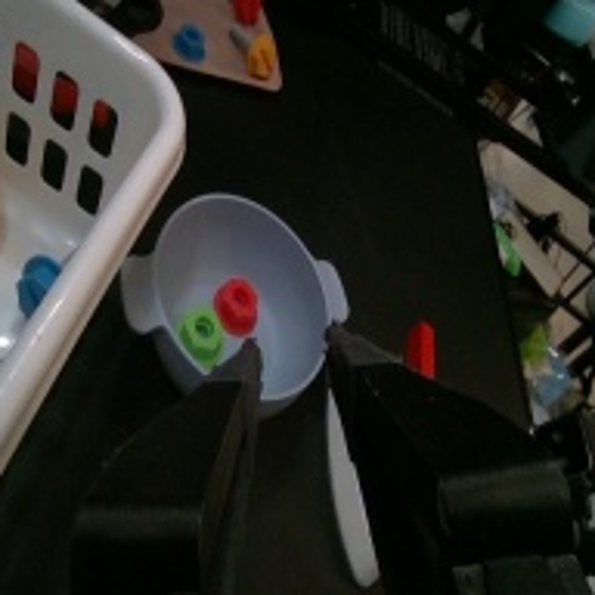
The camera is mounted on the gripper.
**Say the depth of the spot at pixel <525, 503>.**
2.5 in.

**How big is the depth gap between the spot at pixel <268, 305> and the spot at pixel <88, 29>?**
4.3 in.

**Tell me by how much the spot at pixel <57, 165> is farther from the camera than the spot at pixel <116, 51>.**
2.5 in.

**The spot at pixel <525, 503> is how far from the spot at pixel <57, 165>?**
12.6 in.

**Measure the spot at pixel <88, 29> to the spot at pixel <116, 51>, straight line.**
0.6 in.

